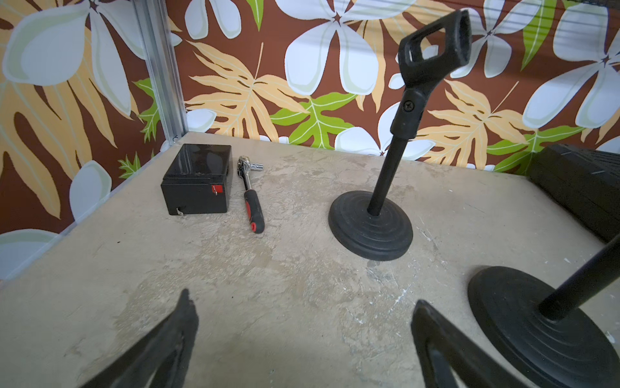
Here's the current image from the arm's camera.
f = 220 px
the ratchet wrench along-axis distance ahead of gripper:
0.194 m
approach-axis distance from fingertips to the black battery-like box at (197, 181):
0.175 m
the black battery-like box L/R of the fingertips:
Left
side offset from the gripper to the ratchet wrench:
0.076 m to the left
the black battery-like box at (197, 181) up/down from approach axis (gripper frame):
0.021 m down
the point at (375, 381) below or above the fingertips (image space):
Below
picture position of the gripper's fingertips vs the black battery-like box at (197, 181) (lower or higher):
Lower
